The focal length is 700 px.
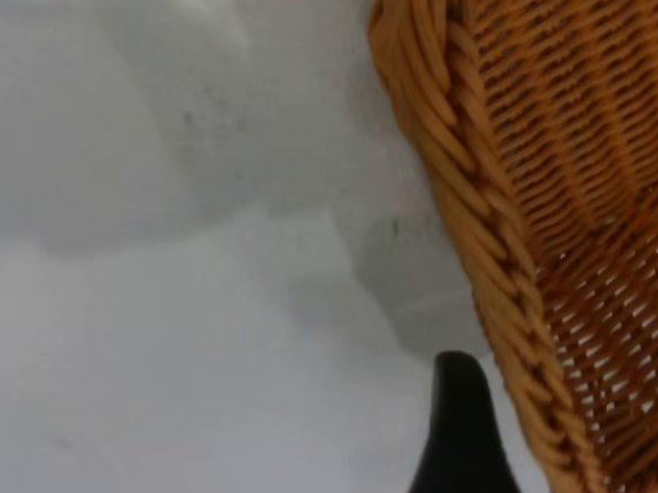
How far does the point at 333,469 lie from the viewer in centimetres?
29.0

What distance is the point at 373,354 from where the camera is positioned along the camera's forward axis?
27.5 cm

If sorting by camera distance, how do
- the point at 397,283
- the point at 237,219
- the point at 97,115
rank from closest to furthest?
the point at 97,115 < the point at 237,219 < the point at 397,283

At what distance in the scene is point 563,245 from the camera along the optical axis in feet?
0.911

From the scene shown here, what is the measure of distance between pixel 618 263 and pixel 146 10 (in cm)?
19.3

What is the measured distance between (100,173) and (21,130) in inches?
0.93

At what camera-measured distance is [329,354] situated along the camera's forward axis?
0.873 feet

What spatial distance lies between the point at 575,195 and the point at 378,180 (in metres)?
0.081

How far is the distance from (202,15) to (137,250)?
0.074 metres

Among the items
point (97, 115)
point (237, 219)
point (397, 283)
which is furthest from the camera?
point (397, 283)

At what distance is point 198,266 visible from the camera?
0.760ft

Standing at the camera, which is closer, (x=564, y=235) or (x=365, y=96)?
(x=365, y=96)

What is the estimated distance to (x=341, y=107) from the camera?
229mm

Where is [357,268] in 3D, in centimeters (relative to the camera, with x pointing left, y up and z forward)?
(-1.0, -0.8, 25.6)

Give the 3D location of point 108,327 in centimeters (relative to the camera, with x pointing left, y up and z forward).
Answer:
(7.0, -2.6, 22.8)

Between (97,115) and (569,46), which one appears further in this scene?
(569,46)

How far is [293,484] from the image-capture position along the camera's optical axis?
285 mm

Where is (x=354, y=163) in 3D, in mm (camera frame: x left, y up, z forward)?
(-9, 28, 239)

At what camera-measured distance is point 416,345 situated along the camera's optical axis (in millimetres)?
281

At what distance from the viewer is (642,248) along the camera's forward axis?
27.1 cm

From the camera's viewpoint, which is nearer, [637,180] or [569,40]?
[569,40]

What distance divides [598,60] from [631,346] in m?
0.103

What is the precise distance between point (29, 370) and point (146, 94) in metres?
0.094
